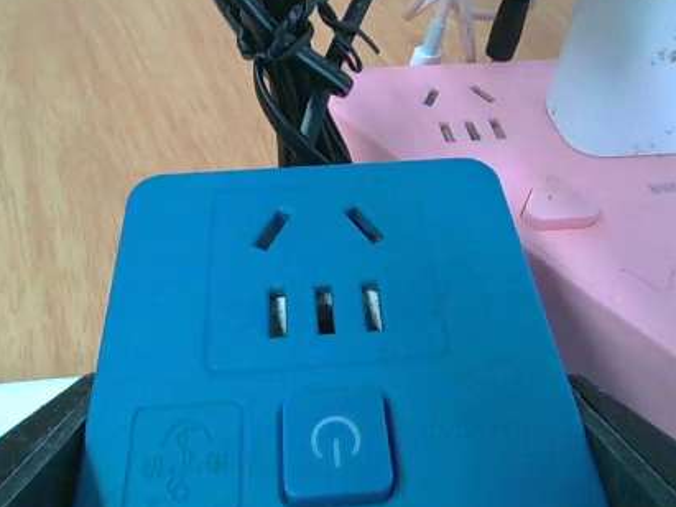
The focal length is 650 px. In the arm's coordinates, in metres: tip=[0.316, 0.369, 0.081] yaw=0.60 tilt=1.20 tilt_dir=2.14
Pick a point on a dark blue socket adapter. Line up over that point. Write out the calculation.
Dark blue socket adapter: at (333, 397)
Going straight down, the gripper lands at: (335, 412)
Error right in the image ≈ -0.002 m
Error up in the image ≈ -0.006 m (as if seen from straight overhead; perspective puts the point's pixel above the landing spot)
Image right, in the arm's axes = (cos(yaw), sin(yaw)) = (cos(0.60), sin(0.60)) = (0.825, 0.565)
Image up, in the arm's axes = (-sin(yaw), cos(yaw)) = (-0.565, 0.825)
Move = error right × image right + error up × image up = -0.002 × (0.825, 0.565) + (-0.006) × (-0.565, 0.825) = (0.002, -0.006) m
New position = tip + move = (0.316, 0.369) + (0.002, -0.006) = (0.318, 0.363) m
Length of the move = √(0.002² + (-0.006)²) = 0.006 m
Lined up before moving (within 0.02 m)? 0.006 < 0.02, so yes
